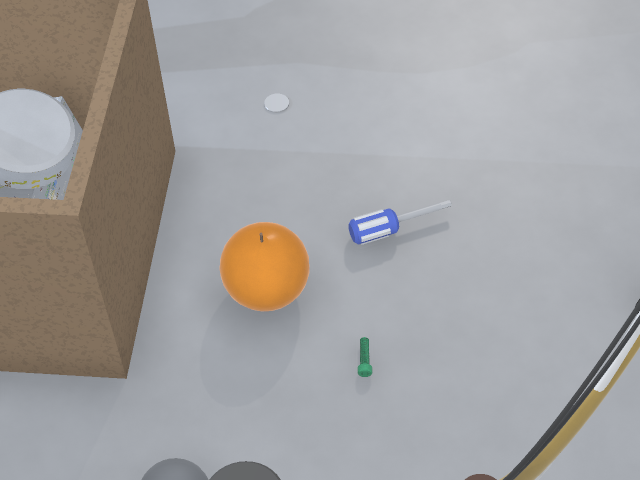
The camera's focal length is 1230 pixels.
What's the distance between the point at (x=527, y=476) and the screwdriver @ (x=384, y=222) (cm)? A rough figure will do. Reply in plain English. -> They're about 43 centimetres apart.
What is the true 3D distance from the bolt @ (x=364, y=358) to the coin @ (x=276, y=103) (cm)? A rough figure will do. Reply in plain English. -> 32 centimetres or so.
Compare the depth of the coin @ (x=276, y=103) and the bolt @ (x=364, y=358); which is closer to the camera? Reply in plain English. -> That's the bolt.
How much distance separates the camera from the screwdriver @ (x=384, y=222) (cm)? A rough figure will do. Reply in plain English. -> Roughly 111 centimetres.
